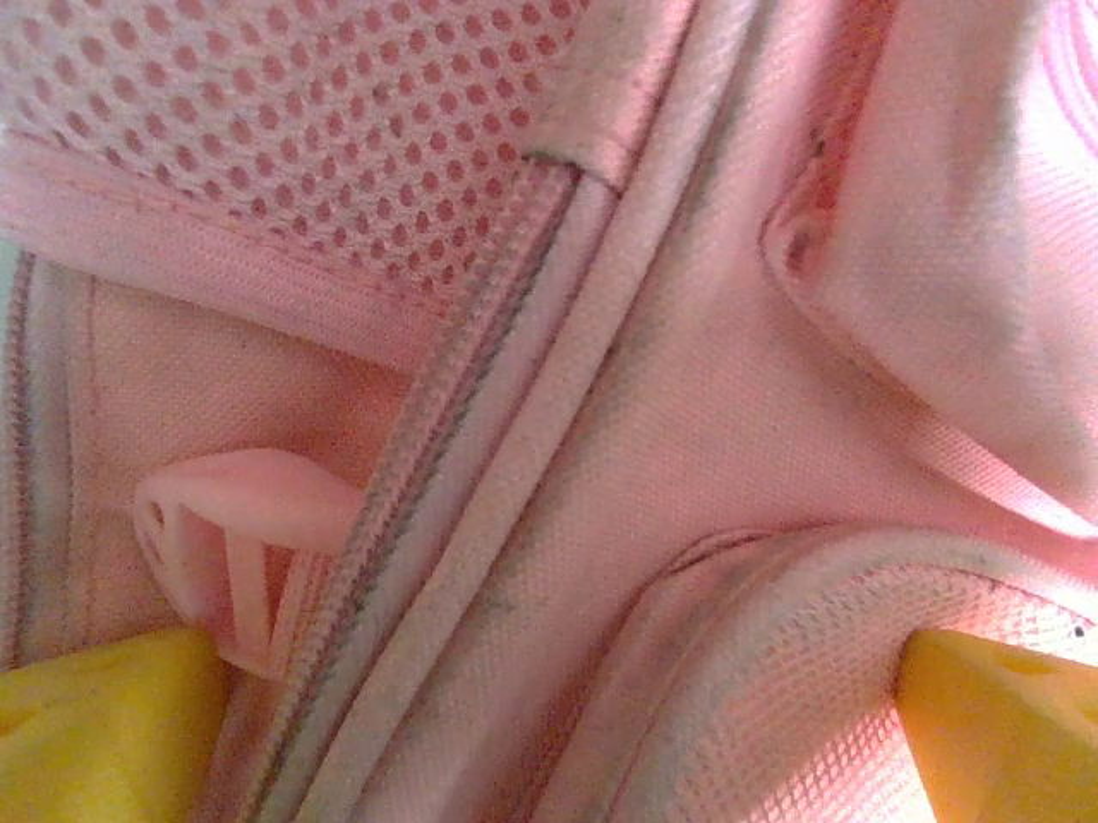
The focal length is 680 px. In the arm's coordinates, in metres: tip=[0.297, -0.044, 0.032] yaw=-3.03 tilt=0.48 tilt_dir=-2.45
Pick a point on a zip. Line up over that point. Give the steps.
Zip: at (450, 498)
Going straight down, the gripper lands at: (555, 662)
Error right in the picture ≈ -0.013 m
Error up in the picture ≈ 0.025 m
Picture right, in the arm's axes = (cos(yaw), sin(yaw)) = (cos(-3.03), sin(-3.03)) = (-0.994, -0.111)
Picture up, in the arm's axes = (-sin(yaw), cos(yaw)) = (0.111, -0.994)
Move = error right × picture right + error up × picture up = -0.013 × (-0.994, -0.111) + 0.025 × (0.111, -0.994) = (0.016, -0.023) m
New position = tip + move = (0.297, -0.044) + (0.016, -0.023) = (0.313, -0.067) m
Distance to move = √(0.016² + (-0.023)²) = 0.028 m
Lined up before the move (within 0.02 m)? 0.028 ≥ 0.02, so no
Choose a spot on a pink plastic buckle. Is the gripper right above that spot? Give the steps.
Pink plastic buckle: at (225, 534)
Going straight down, the gripper lands at: (555, 662)
Error right in the picture ≈ -0.040 m
Error up in the picture ≈ 0.019 m
Picture right, in the arm's axes = (cos(yaw), sin(yaw)) = (cos(-3.03), sin(-3.03)) = (-0.994, -0.111)
Picture up, in the arm's axes = (-sin(yaw), cos(yaw)) = (0.111, -0.994)
Move = error right × picture right + error up × picture up = -0.040 × (-0.994, -0.111) + 0.019 × (0.111, -0.994) = (0.042, -0.014) m
New position = tip + move = (0.297, -0.044) + (0.042, -0.014) = (0.339, -0.058) m
Distance to move = √(0.042² + (-0.014)²) = 0.044 m
Lined up (within 0.02 m)? 0.044 ≥ 0.02, so no
